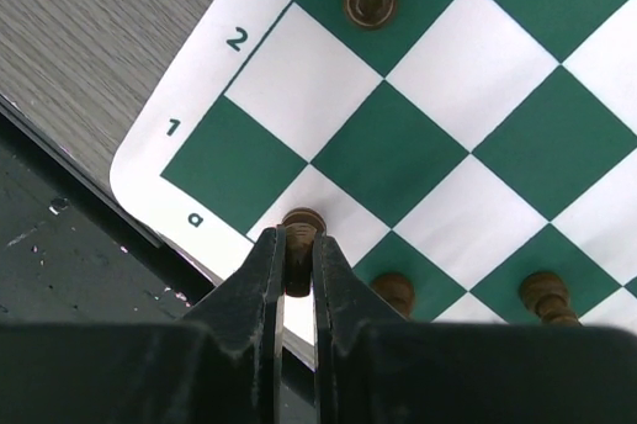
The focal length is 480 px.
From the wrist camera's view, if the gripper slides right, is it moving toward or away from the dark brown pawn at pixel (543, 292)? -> toward
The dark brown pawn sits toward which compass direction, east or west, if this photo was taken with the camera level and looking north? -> east
